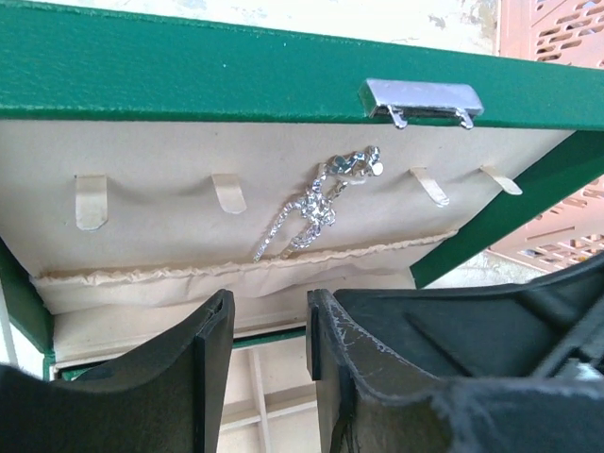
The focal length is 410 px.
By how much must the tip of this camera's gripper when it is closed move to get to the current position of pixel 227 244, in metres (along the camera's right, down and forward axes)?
(-0.023, -0.018, 0.033)

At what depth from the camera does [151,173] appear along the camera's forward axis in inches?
4.84

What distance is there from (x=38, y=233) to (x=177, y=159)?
60 millimetres

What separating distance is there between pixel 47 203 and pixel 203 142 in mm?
54

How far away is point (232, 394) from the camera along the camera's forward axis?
232 millimetres

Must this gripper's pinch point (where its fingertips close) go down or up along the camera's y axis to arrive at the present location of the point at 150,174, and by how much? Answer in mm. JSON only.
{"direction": "up", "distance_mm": 42}

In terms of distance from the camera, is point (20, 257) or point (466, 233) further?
point (466, 233)

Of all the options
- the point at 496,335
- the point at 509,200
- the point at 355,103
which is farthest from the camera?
the point at 509,200

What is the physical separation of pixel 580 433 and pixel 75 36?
92mm

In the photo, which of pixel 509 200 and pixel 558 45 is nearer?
pixel 509 200

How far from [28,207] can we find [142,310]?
105 millimetres

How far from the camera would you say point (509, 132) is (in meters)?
0.16

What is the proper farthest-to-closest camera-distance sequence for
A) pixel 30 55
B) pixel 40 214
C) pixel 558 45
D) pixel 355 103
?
pixel 558 45
pixel 40 214
pixel 355 103
pixel 30 55

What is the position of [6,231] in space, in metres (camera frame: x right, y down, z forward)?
(-0.097, 0.002, 0.130)

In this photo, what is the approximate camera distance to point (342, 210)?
0.18 m

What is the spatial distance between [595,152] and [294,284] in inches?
6.23

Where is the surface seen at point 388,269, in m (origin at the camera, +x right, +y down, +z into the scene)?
(0.056, 0.028, 0.266)

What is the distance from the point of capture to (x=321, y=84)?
9.2 centimetres

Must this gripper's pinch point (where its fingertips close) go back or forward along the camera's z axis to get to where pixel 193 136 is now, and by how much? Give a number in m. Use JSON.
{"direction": "back", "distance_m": 0.035}

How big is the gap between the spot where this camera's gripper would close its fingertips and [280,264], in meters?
0.06

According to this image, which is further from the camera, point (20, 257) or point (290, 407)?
point (290, 407)

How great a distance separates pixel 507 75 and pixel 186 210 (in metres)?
0.11

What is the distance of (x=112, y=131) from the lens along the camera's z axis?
10.4cm

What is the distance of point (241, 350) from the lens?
23.7cm

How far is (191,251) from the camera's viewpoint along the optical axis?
0.18 m

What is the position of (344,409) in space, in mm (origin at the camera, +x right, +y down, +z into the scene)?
(7, 31, 68)

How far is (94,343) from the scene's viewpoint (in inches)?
8.00
